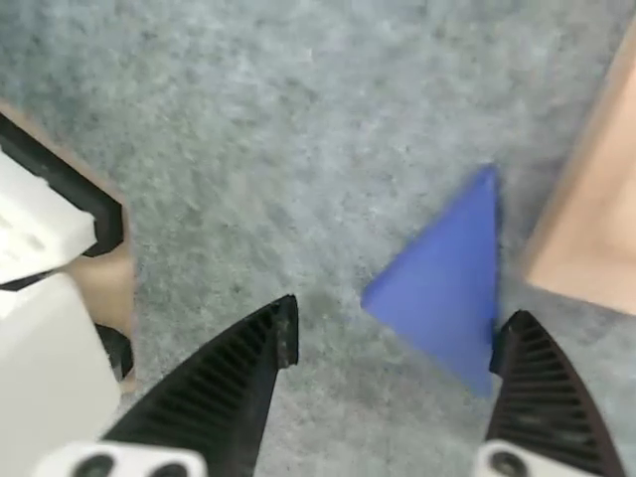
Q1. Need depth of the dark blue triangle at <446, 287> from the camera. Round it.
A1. 0.12 m

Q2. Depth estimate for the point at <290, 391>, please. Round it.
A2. 0.15 m

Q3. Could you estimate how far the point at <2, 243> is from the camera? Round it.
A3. 0.12 m

